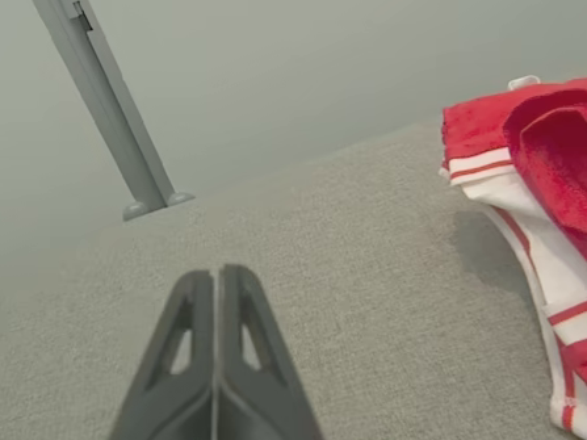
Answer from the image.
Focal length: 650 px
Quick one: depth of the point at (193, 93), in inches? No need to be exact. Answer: 30in
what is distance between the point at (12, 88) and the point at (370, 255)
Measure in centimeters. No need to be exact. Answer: 57cm
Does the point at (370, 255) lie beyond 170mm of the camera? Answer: yes
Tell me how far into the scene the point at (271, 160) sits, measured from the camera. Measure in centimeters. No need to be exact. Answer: 81cm
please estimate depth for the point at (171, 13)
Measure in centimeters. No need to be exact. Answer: 71cm
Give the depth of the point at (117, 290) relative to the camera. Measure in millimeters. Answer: 414mm
